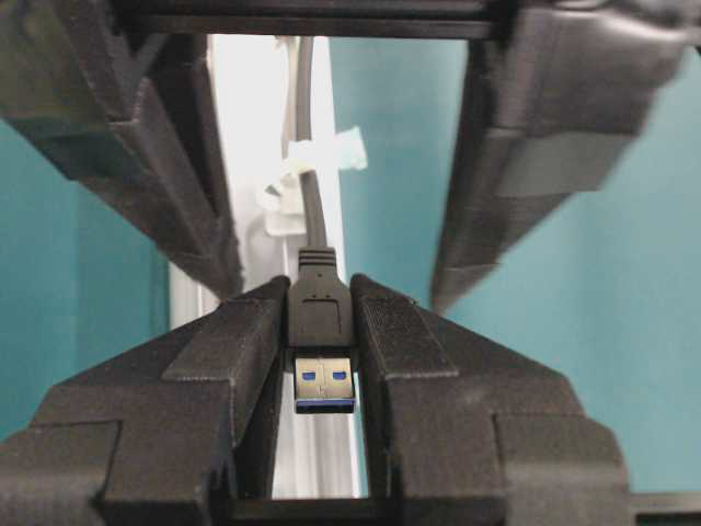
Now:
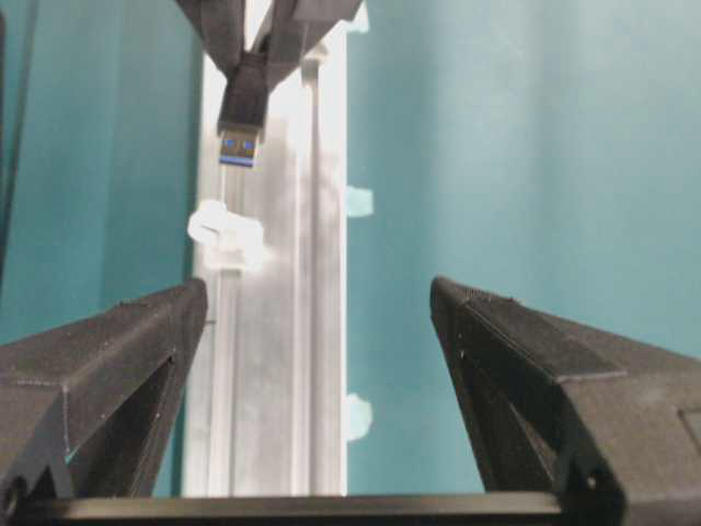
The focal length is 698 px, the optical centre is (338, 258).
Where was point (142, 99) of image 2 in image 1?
[107, 273]
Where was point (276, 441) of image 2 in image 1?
out of view
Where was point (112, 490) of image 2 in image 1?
on the gripper
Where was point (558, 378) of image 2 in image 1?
on the gripper
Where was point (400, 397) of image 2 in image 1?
out of view
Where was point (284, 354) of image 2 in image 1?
out of view
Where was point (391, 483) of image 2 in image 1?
out of view
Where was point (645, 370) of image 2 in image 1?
on the gripper
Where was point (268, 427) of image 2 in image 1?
out of view
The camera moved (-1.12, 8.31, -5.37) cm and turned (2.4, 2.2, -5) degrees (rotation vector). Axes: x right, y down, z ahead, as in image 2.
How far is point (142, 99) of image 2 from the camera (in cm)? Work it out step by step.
Match in image 1: (107, 273)
Lens distortion: small
Without the rotation = (107, 273) rotated by (-2.4, -2.2, 5) degrees = (75, 281)
Disparity in y = 281 - 99 = 182 px
Pixels from centre = 281 - 258 = 23 px
Depth = (focal length · move down - pixels from centre · move ahead) / disparity = (698 · 8.31 - 23 · (-5.37)) / 182 = (5800.38 - (-123.51)) / 182 = 5923.89 / 182 = 32.5 cm
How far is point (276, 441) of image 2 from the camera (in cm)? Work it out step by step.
Match in image 1: out of view, so can't triangulate
Estimated depth ≈ 26.6 cm
